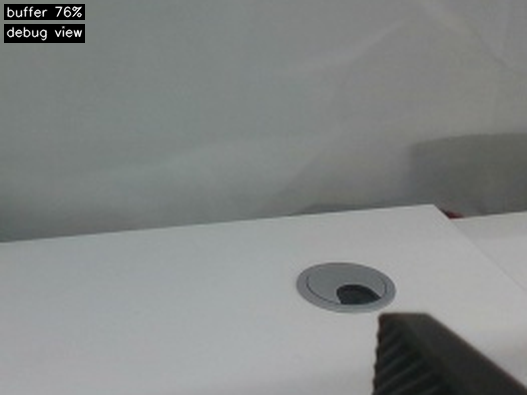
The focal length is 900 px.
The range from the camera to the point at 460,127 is 29.0 in.
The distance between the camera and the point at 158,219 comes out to 26.2 in.
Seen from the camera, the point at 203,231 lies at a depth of 25.0 in.
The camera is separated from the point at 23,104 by 23.1 in.
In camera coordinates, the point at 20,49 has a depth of 22.5 in.
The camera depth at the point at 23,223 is 24.6 in.
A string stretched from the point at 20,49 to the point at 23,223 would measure 5.0 in.
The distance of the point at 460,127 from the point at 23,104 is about 13.5 in.
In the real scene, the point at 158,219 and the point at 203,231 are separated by 1.9 in, point to point.
